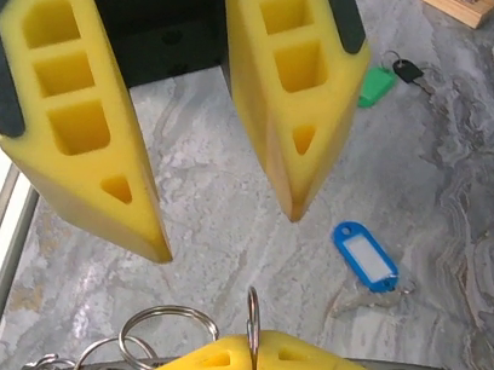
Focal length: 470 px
To crop the blue-tagged key at (365, 255) out of the photo while keeping the green-tagged key at (378, 86), which edge should you trim from: top or bottom?
=> bottom
If this photo were rotated 180 degrees, which would then sit nearer the top edge, the green-tagged key at (378, 86) or the blue-tagged key at (365, 255)?
=> the blue-tagged key
